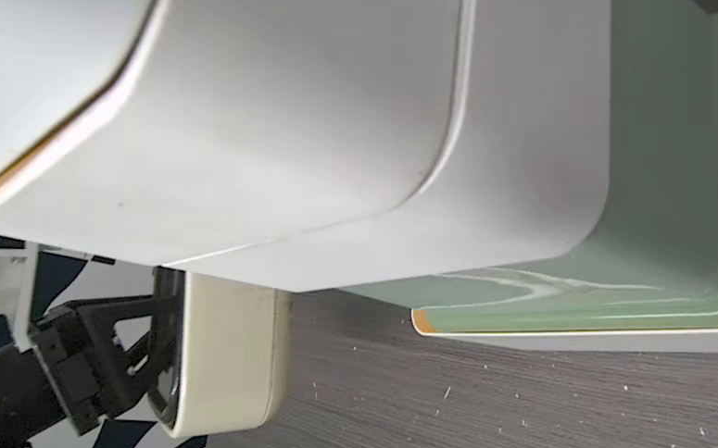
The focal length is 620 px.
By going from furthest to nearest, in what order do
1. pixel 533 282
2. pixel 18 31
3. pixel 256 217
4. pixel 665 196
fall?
pixel 533 282, pixel 665 196, pixel 256 217, pixel 18 31

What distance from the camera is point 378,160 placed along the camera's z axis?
0.421ft

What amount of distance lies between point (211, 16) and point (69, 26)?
0.064 ft

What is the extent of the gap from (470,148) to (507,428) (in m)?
0.338

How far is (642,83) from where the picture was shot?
18.5 cm

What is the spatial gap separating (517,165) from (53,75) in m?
0.092

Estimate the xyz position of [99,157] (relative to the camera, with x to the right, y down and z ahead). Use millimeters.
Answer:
(-46, -12, 126)

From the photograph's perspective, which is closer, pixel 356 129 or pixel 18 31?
pixel 18 31

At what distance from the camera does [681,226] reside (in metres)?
0.189

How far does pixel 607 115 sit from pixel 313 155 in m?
0.092

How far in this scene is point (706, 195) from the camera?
0.199 metres

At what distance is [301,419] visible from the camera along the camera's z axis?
663 mm

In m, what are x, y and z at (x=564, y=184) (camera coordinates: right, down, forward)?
(0.054, -0.010, 0.154)

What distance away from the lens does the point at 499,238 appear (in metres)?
0.160

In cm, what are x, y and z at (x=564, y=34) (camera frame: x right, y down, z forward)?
(5.6, -4.8, 16.0)

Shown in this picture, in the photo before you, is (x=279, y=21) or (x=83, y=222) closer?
(x=279, y=21)

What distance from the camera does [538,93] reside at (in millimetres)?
150

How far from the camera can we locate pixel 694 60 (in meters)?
0.209

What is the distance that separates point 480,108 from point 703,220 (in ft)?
0.365

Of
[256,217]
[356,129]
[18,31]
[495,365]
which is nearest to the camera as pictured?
[18,31]

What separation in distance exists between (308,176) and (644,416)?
0.298 meters

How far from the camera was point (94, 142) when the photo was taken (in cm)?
11.9
